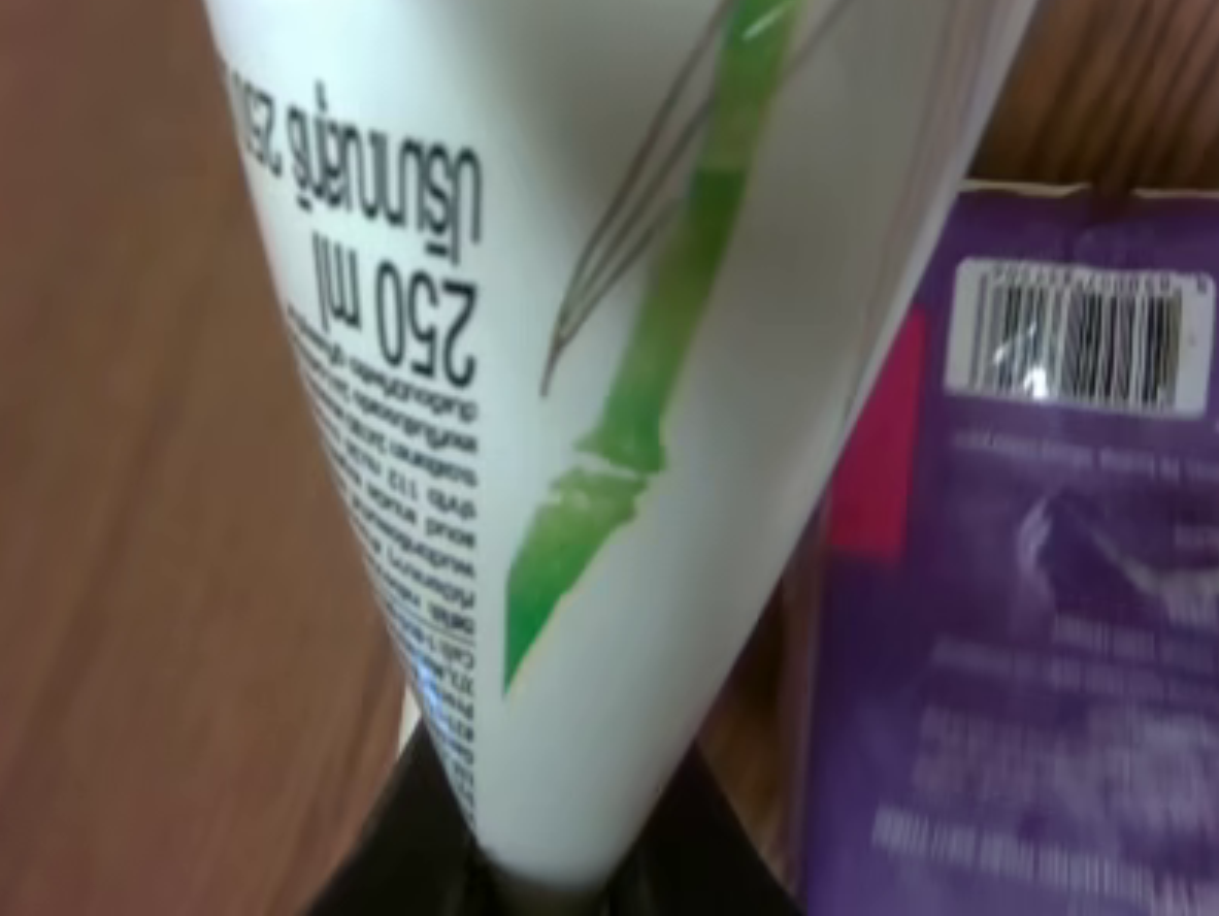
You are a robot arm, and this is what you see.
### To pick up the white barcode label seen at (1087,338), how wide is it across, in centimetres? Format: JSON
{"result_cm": 1.9}

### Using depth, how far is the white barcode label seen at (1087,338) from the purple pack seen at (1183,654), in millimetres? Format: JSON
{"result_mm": 44}

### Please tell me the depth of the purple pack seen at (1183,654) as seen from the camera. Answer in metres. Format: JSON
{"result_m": 0.134}

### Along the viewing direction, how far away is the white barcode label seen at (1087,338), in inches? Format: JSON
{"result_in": 5.4}

